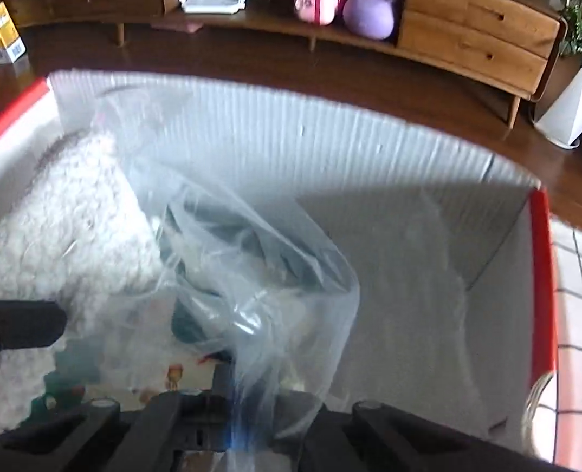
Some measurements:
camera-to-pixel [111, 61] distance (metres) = 1.4
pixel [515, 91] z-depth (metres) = 1.1
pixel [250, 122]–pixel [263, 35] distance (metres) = 1.5
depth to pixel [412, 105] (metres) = 1.3
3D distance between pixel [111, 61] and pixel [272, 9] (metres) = 0.7
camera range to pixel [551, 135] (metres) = 1.2
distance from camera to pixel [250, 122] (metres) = 0.2
